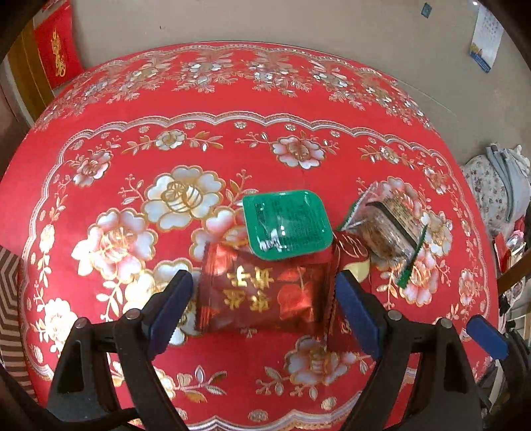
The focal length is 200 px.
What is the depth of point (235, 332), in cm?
10.8
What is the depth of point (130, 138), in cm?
16.1
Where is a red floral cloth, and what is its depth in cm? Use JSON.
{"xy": [166, 149], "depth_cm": 15.9}
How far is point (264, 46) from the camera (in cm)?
30.9
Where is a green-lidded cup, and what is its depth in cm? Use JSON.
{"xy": [287, 224], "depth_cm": 12.4}
